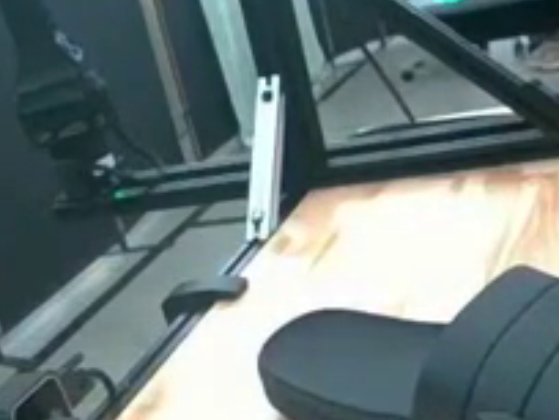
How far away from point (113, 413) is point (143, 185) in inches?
17.70

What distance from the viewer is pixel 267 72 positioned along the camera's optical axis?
79.0 centimetres

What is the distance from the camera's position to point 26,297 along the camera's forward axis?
2.956m

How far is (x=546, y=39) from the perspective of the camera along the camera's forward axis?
1176 mm

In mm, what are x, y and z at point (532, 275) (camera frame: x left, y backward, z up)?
(-110, -402, -30)

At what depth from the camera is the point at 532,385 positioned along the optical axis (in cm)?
35.2

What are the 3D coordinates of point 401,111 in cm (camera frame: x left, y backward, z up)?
(-11.6, -90.1, 9.4)

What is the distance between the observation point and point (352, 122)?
2.933 feet

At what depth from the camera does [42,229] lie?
10.022 ft

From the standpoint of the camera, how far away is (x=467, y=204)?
2.272 ft

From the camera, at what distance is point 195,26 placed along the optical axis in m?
3.772

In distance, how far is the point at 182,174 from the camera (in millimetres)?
920

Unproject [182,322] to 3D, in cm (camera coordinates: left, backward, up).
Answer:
(6.8, -60.6, -7.8)

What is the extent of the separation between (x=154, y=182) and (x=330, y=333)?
481 mm
